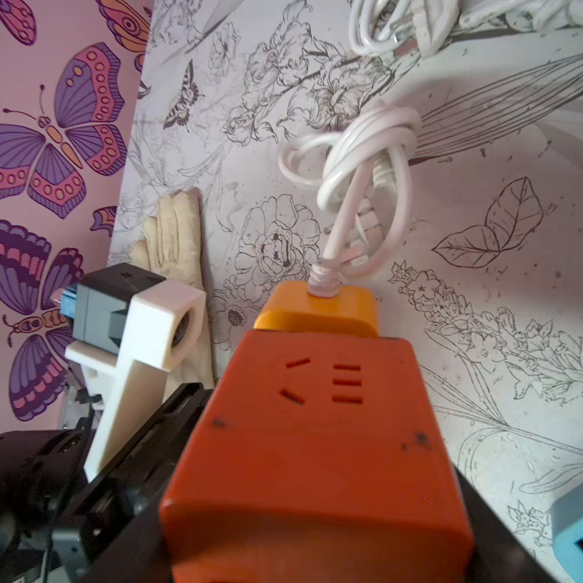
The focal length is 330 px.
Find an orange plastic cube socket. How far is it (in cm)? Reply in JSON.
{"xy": [327, 501], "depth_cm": 6.1}
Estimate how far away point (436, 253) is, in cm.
22.7
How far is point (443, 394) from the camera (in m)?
0.218
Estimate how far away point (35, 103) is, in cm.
47.8
